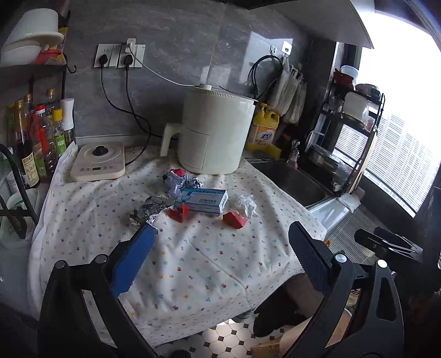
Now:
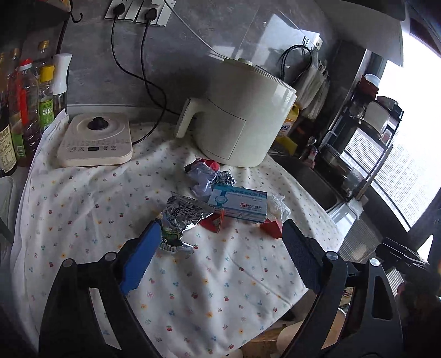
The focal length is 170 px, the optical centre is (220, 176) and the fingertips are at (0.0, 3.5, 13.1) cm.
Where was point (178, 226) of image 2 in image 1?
[148, 214]
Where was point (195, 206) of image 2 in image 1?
[164, 202]
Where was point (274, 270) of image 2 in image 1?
[230, 253]
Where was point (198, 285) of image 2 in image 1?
[157, 255]
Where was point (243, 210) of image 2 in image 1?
[201, 204]
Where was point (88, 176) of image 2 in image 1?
[92, 187]
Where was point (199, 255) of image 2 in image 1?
[163, 236]
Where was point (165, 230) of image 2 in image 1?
[138, 216]
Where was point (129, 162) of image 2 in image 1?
[122, 176]
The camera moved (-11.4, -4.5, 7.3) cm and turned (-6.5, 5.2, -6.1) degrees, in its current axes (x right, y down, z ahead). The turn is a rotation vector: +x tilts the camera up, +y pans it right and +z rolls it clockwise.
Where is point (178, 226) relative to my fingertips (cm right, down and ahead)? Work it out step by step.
Same point in image 1: (148, 214)
Lens distortion: too large to triangulate
Depth by eye ~ 21.7 cm
Right of the camera ~ -5.7 cm
Down from the camera ~ 6.7 cm
Offset = (right, down, depth) - fingertips = (-5.7, 6.7, 21.7) - (0.0, 3.5, 13.1) = (-5.7, 3.2, 8.6) cm
If I closed now, would that point be between the fingertips? no
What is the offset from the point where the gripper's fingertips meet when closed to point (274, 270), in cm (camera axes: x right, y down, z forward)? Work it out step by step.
Same point in image 1: (230, 253)
Lens distortion: too large to triangulate
Depth by eye ~ 24.2 cm
Right of the camera ~ 9.1 cm
Down from the camera ~ 15.7 cm
Offset = (right, down, depth) - fingertips = (9.1, 15.7, 24.2) - (0.0, 3.5, 13.1) = (9.1, 12.2, 11.1) cm
If I closed now, would that point be between the fingertips? no
